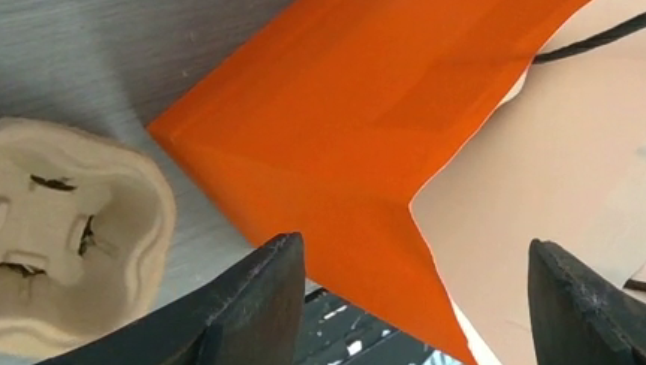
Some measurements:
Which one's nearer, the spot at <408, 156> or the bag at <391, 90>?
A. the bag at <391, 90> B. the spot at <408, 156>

B

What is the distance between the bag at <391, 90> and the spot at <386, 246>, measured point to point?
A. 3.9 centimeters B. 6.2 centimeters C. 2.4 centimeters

B

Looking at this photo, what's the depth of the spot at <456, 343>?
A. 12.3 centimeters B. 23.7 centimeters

B

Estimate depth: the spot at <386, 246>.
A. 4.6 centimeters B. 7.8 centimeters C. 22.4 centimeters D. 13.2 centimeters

C

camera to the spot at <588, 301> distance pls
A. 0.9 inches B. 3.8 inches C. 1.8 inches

B

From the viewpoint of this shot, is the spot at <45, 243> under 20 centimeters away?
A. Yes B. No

B

